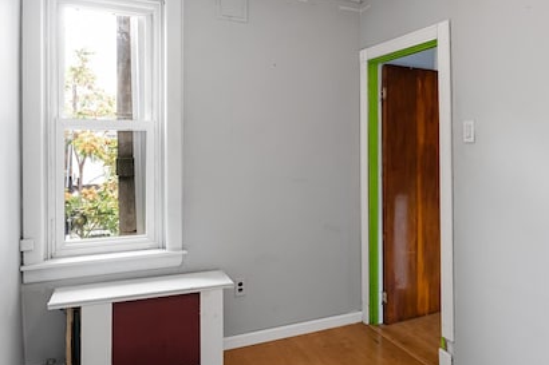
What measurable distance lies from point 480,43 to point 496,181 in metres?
0.76

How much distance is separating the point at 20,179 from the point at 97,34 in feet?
3.31

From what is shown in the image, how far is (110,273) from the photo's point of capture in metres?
2.77

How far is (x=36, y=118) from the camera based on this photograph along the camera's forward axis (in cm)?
251

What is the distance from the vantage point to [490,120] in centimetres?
225

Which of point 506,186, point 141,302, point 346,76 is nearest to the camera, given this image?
point 506,186

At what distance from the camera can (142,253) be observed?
2.85m

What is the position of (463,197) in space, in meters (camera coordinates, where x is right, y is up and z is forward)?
(1.09, -0.08, 2.45)

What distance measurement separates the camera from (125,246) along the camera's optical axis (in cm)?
290

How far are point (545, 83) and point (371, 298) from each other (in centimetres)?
209

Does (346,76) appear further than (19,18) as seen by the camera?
Yes

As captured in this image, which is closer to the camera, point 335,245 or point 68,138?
point 68,138

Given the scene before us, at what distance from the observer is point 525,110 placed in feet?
6.74

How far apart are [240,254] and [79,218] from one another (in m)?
1.06

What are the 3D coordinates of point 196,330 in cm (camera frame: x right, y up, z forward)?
(-46, -88, 268)

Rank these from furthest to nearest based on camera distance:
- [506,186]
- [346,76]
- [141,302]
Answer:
[346,76], [141,302], [506,186]

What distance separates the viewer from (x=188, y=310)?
2.66m

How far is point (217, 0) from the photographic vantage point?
2906 mm

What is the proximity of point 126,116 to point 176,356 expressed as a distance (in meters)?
1.51

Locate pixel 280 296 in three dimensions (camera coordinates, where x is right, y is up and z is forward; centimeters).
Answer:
(5, -82, 323)

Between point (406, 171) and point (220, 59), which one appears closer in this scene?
point (220, 59)

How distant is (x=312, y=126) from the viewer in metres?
3.25

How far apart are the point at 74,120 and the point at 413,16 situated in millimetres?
2268
